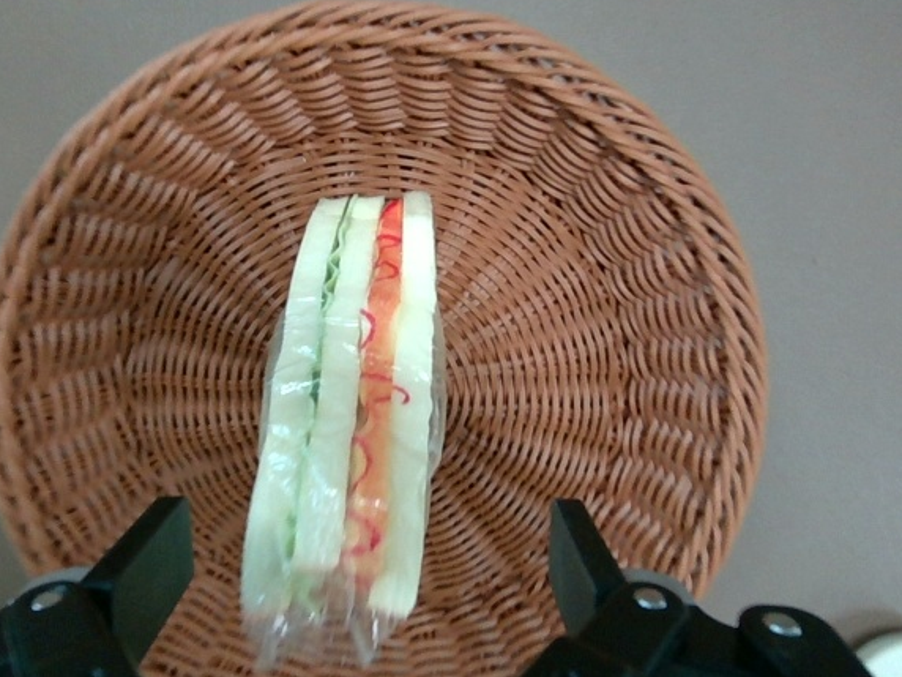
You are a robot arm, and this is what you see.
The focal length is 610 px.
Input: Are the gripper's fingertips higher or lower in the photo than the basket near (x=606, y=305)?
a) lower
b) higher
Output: a
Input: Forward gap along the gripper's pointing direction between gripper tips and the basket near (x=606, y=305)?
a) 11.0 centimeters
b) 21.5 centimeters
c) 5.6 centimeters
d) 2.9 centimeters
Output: a
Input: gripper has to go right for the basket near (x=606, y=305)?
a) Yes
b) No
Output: a
